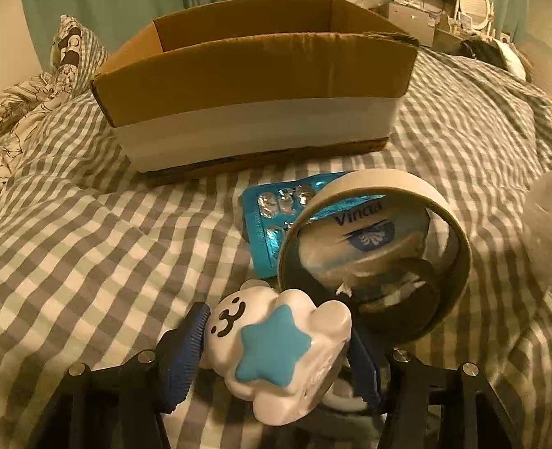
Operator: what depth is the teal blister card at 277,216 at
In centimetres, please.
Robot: about 16.1 centimetres
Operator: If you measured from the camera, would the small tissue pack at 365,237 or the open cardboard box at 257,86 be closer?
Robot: the small tissue pack
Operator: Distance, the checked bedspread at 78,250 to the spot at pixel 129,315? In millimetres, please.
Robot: about 46 millimetres
